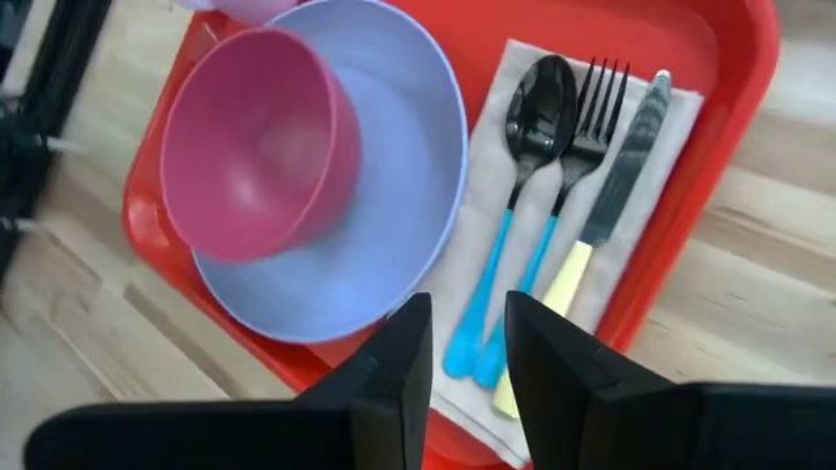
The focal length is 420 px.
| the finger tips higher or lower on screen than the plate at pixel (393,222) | lower |
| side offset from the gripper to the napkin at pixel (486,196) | 31 mm right |
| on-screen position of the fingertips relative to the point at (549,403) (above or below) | above |
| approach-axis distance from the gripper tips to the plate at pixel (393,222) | 194 mm |
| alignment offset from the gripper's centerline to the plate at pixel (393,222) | 32 mm left; 42 mm down |
